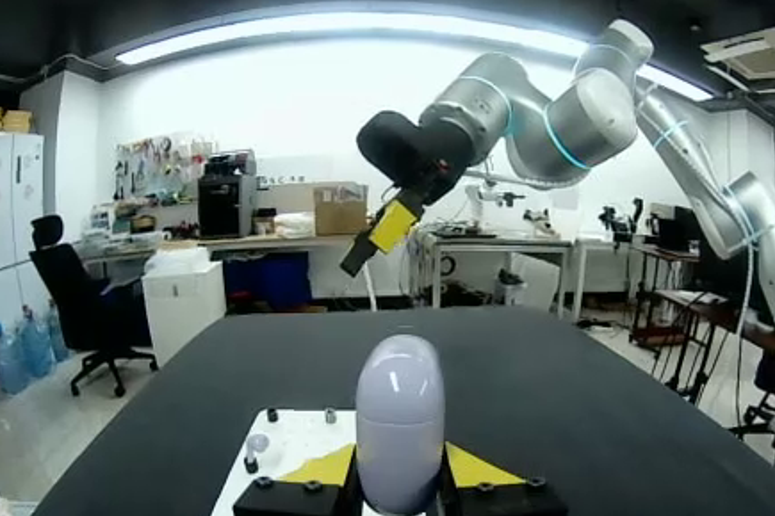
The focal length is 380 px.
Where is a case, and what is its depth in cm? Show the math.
Position in the image: (401, 424)
Opposite edges: (357, 426), (444, 426)
Apparent span = 444 - 357 = 87 px
True span ≈ 2.4 cm
Distance from the camera = focal length * true span / apparent span = 380 * 2.4 / 87 = 10.5 cm
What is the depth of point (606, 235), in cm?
293.2
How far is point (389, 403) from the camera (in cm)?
9.7
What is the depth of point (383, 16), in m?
2.20
